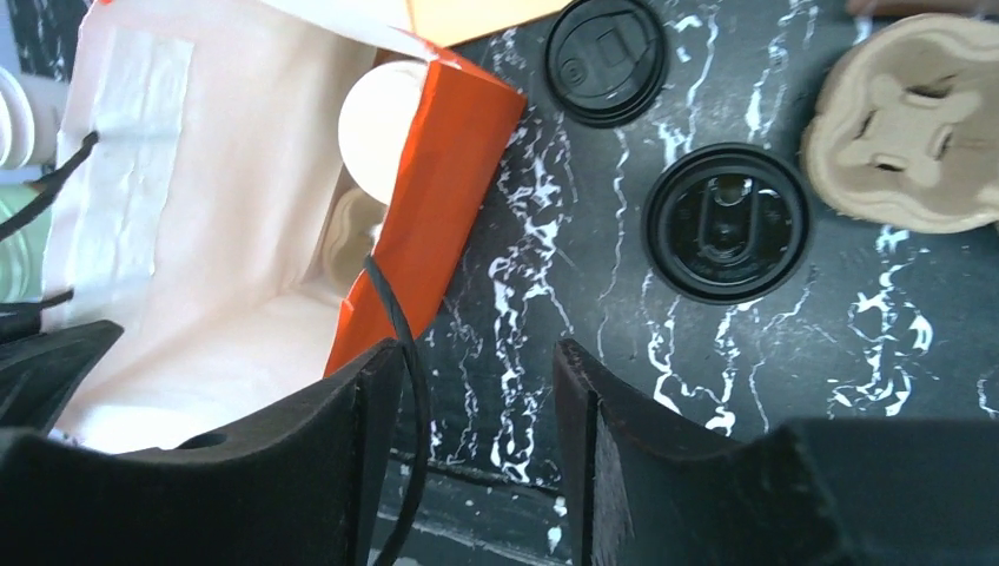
[request] For alignment with the white-lidded cup at (x=383, y=97), what lateral step should the arm take? In centimetres, please. Use a full sentence.
[reply] To be in line with the white-lidded cup at (x=383, y=97), the fingertips should slide 6.0 cm left.
[request] What's the forward offset of the white-lidded cup at (x=383, y=97) from the fingertips along the tool axis? In centimetres, please. Use a full sentence.
[reply] Along where the gripper points, the separation between its tips and the white-lidded cup at (x=383, y=97) is 20.2 cm.
